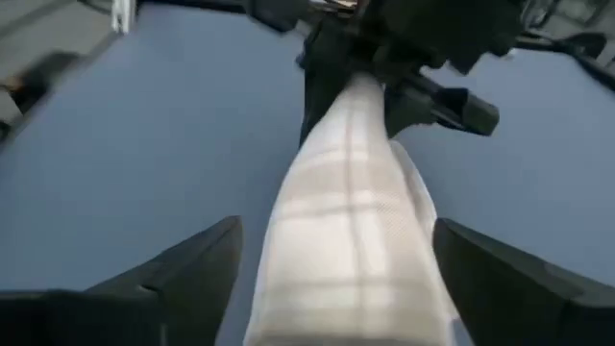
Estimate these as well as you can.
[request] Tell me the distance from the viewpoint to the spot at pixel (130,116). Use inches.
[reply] 10.9
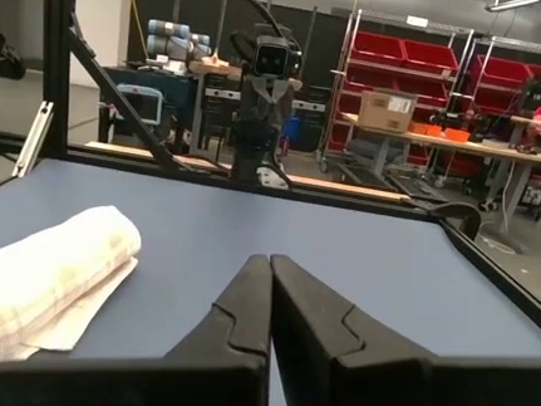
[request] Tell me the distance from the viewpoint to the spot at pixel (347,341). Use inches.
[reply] 2.6
